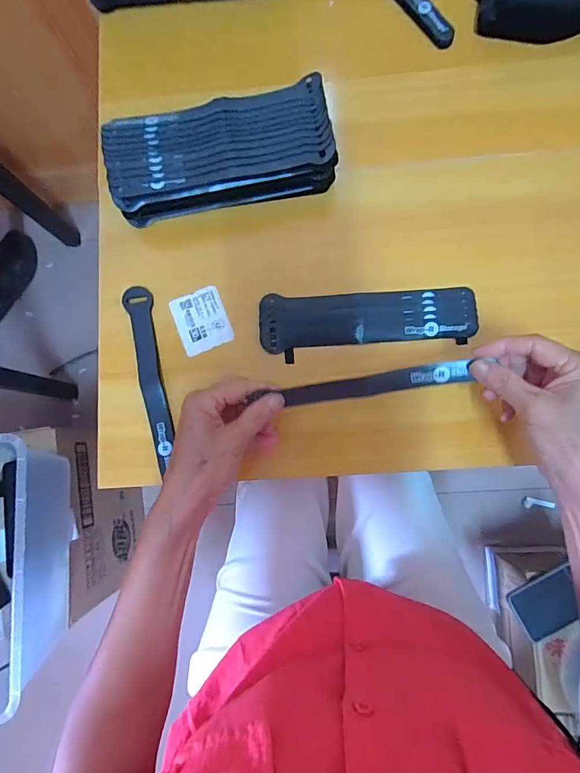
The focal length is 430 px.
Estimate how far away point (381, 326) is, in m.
0.395
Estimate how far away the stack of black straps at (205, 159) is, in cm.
39.3
